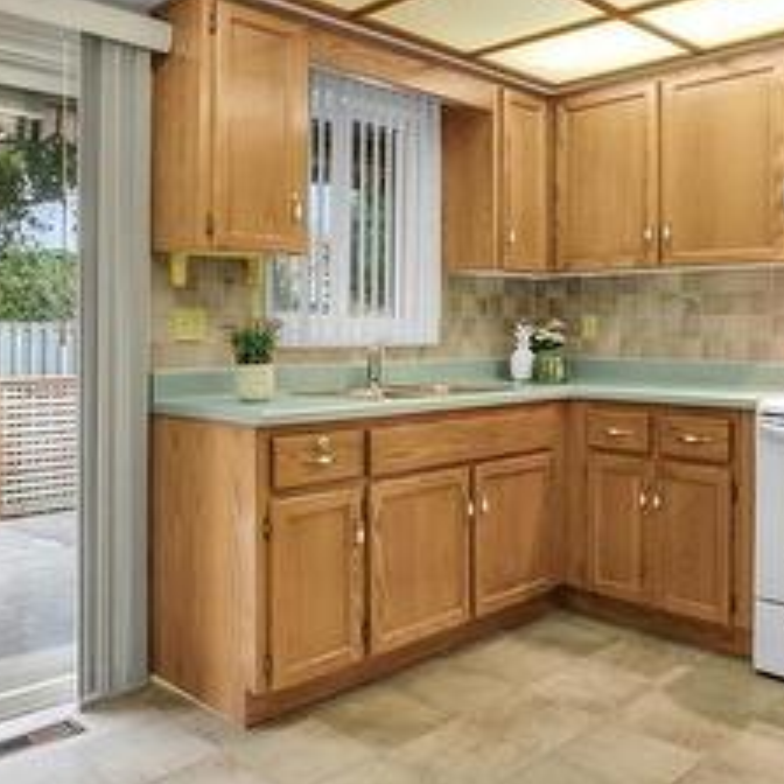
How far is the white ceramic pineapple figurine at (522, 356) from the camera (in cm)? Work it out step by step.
Edges: (526, 323), (519, 382)
Physical span ≈ 28.0 cm
Span in pixels = √((526 - 519)² + (382 - 323)²) = 59 px
Focal length ≈ 850 px
Distance from the camera = focal length · physical span / span in pixels = 850 · 28.0 / 59 = 403.4 cm
